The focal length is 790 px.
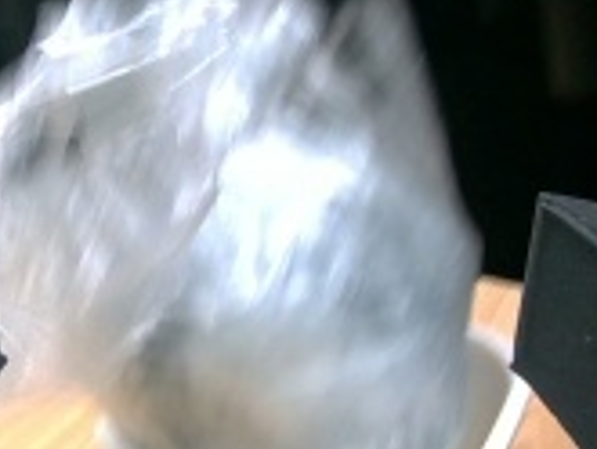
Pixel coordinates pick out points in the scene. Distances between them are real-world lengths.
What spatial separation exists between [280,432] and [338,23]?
12.9 cm

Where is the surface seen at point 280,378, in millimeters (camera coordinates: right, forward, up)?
(-6, 217, -42)

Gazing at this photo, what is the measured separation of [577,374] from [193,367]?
0.432 feet

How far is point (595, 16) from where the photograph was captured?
0.299m

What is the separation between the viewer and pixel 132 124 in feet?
0.717

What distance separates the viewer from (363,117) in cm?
25.6

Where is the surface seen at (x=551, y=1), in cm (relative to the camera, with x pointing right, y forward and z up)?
(9.0, 29.9, 8.1)

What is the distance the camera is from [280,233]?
0.223 meters

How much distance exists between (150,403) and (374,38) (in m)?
0.136

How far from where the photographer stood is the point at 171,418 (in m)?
0.225

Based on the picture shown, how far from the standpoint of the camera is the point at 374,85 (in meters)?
0.261

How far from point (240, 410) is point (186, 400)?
1.6cm

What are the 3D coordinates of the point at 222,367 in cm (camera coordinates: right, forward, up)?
(-2.1, 21.4, -3.9)

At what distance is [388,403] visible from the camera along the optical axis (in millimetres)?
229

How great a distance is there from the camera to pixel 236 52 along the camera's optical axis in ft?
0.769

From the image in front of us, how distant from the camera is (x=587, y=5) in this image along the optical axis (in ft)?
0.973
